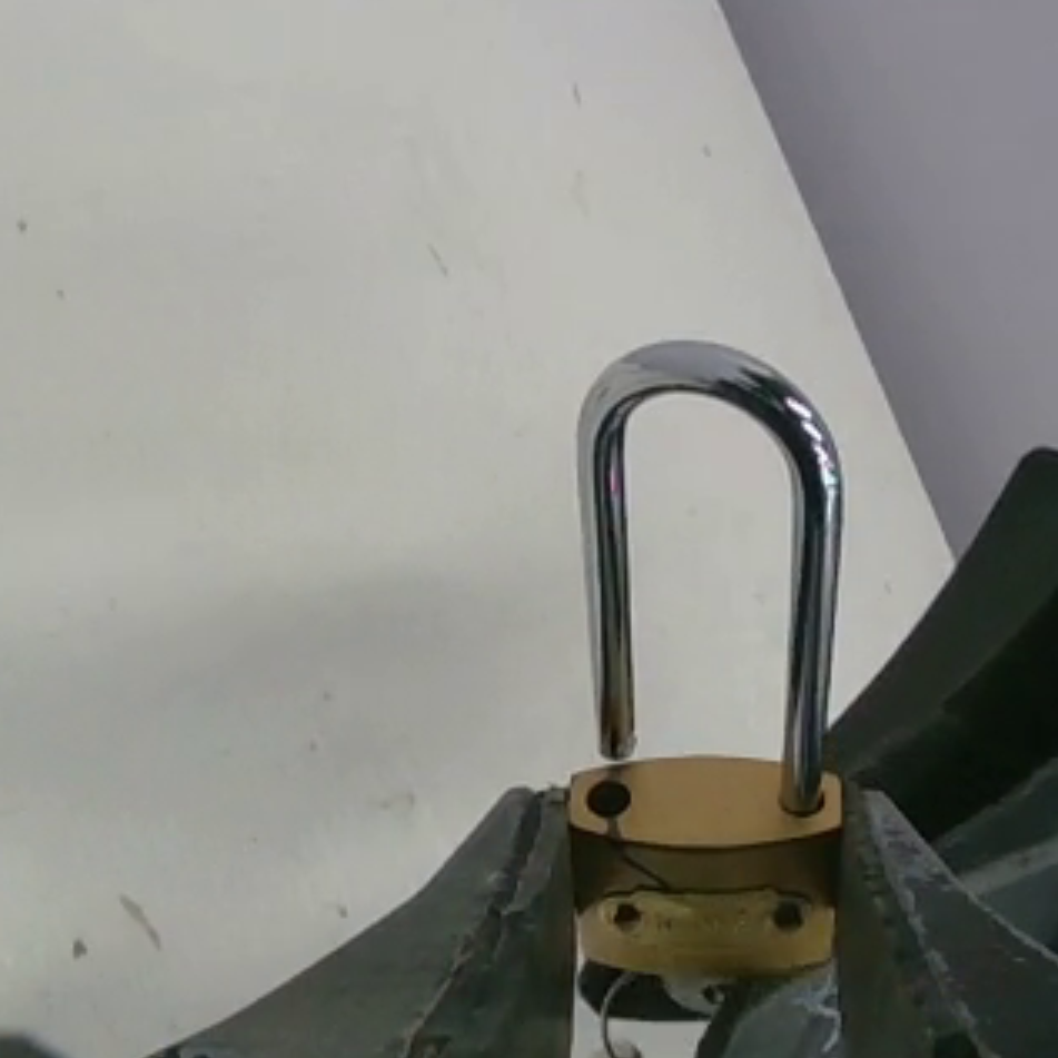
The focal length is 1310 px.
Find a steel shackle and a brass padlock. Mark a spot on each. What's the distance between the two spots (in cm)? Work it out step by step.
Steel shackle: pixel (662, 368), depth: about 11.5 cm
Brass padlock: pixel (699, 852), depth: about 13.5 cm
Offset across the image: about 4.6 cm
Depth offset = 13.5 - 11.5 = 2.0 cm
Distance = sqrt(offset across the image^2 + depth offset^2) = sqrt(4.6^2 + 2.0^2) = 5.0 cm
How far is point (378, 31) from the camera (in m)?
0.49
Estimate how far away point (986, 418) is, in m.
0.72
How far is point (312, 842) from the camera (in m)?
0.36
